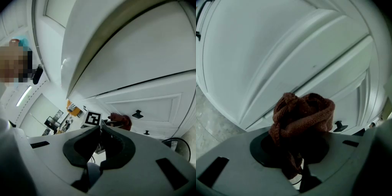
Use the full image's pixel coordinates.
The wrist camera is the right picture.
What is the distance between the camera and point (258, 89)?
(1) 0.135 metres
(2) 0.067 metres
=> (2)
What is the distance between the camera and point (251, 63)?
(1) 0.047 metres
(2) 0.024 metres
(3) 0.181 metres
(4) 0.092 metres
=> (1)
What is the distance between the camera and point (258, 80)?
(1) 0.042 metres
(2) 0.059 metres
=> (2)
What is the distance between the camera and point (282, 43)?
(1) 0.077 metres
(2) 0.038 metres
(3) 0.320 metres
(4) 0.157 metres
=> (2)
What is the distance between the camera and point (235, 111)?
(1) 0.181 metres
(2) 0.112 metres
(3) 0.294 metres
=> (2)
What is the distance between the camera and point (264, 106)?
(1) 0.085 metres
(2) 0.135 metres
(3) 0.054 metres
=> (1)
